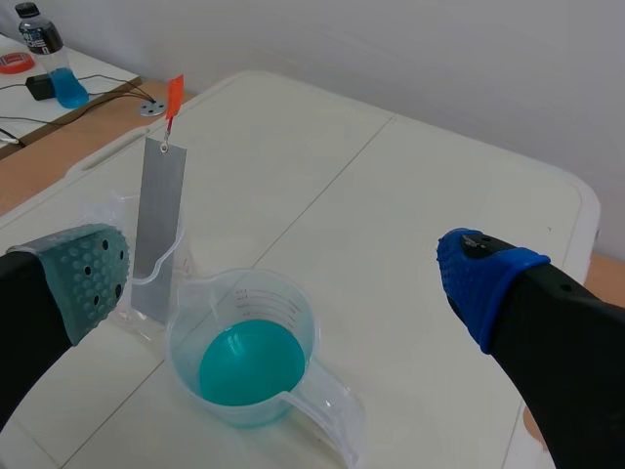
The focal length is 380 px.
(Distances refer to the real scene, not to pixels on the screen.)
(1) How far would I have to move to get from the spot at x=584, y=211 to the spot at x=56, y=213 in a straight line?
Solution: around 0.595m
(2) Find any blue solution and give the pixel.
Solution: x=251, y=362
(3) Roughly how far is the spot at x=162, y=341 from the spot at x=37, y=255 in the actual scene?
Solution: around 0.277m
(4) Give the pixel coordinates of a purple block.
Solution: not visible
